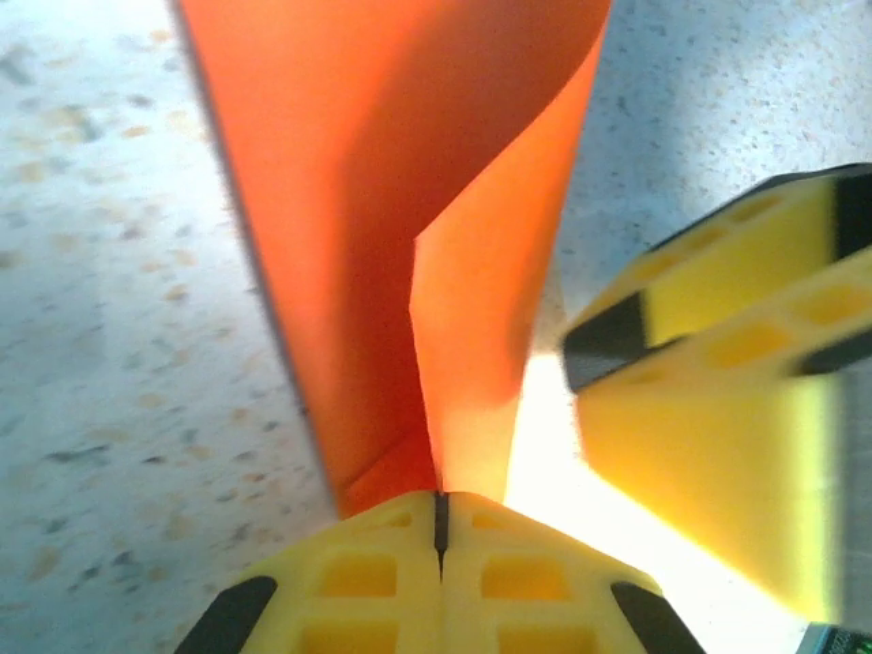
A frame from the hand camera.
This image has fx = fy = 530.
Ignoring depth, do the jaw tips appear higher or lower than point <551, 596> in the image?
higher
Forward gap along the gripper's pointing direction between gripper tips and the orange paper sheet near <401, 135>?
roughly 30mm
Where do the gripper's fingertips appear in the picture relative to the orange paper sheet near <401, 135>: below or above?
below
